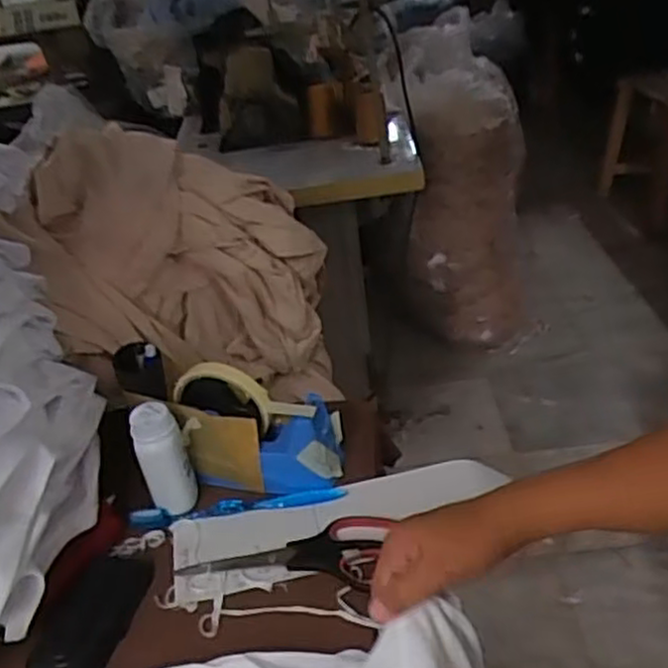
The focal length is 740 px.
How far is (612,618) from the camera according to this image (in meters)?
1.324

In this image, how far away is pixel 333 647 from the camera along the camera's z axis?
0.514 m

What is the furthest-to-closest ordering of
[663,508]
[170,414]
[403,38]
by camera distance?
[403,38]
[170,414]
[663,508]

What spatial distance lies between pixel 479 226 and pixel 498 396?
1.394ft

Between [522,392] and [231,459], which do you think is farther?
[522,392]

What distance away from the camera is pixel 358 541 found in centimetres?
57.7

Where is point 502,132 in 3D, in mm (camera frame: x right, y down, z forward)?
(367, -438, 1615)

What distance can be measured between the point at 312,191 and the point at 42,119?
2.585 ft

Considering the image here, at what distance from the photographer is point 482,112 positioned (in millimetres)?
1543

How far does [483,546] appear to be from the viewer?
1.516ft

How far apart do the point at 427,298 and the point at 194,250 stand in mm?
1275

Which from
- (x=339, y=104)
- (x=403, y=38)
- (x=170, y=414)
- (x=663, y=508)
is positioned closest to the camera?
(x=663, y=508)

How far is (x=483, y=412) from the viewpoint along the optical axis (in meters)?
1.803

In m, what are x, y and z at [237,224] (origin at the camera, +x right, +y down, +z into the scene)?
(-0.101, -0.115, 0.773)

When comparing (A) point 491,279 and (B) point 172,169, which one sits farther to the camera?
(A) point 491,279

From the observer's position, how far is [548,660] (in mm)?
1306

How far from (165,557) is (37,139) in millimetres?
1438

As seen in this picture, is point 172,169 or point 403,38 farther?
point 403,38

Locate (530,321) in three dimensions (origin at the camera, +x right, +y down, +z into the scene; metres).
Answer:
(0.522, -0.033, 1.967)

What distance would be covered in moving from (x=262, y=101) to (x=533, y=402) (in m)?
0.958

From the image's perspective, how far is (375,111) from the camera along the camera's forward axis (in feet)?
4.473

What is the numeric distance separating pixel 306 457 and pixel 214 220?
11.15 inches

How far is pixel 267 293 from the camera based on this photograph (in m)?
0.791
